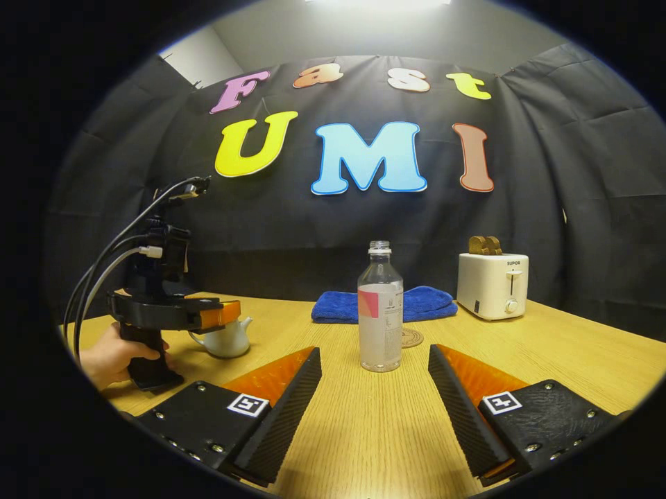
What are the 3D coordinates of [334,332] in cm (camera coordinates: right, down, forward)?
(-0.2, 18.9, 41.6)

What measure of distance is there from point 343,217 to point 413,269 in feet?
0.91

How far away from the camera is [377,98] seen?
2.175ft

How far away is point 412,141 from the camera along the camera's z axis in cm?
63.5

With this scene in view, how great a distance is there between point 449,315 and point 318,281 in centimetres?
39.4

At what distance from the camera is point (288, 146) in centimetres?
67.9

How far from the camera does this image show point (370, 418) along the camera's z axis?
6.14 inches

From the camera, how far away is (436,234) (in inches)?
24.30

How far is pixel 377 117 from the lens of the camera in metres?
0.66

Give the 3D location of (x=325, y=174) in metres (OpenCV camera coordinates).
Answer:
(-0.032, -0.265, 0.657)

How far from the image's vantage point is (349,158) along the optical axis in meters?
0.65

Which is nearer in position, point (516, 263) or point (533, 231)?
point (516, 263)

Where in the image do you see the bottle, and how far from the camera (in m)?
(379,312), 0.242 m

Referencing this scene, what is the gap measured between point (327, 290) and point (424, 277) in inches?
11.96

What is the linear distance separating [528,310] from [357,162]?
0.70 m

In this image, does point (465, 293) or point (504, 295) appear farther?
point (465, 293)

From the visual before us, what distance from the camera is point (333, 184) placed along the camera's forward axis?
652 mm

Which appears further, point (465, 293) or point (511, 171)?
point (511, 171)
